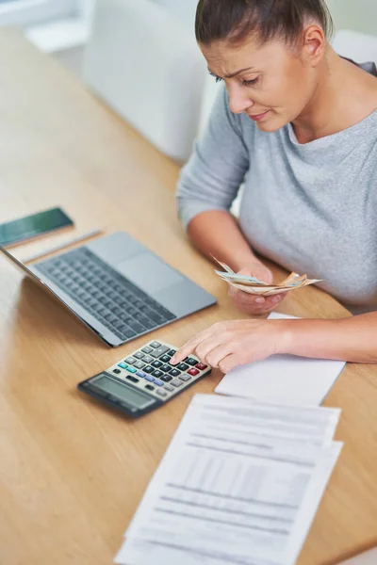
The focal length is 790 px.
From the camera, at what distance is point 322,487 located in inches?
41.4

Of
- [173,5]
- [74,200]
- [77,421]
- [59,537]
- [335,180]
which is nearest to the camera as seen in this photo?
[59,537]

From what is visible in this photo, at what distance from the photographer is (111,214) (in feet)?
5.55

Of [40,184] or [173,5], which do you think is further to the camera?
[173,5]

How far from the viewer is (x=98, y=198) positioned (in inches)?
68.7

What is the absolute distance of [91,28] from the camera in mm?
2275

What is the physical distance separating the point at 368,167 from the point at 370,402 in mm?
421

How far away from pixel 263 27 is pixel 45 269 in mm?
609

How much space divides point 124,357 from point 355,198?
50cm

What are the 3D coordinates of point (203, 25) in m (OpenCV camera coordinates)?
(0.02, -0.41, 1.27)

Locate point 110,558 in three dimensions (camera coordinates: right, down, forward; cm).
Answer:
(-10, 34, 97)

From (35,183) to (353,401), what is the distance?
3.08ft

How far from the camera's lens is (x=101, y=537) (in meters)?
1.00

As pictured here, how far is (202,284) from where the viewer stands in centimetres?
149

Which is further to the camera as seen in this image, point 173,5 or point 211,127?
point 173,5

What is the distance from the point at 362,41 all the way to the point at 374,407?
77 centimetres

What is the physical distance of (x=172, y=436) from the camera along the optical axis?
1149mm

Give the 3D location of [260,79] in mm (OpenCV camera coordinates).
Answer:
(117, -330, 1286)

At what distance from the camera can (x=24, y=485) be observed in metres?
1.08

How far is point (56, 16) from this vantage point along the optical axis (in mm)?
3266

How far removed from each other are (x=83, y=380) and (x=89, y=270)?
1.07 ft

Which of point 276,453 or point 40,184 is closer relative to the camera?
point 276,453

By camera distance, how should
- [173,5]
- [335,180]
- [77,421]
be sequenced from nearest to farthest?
[77,421]
[335,180]
[173,5]
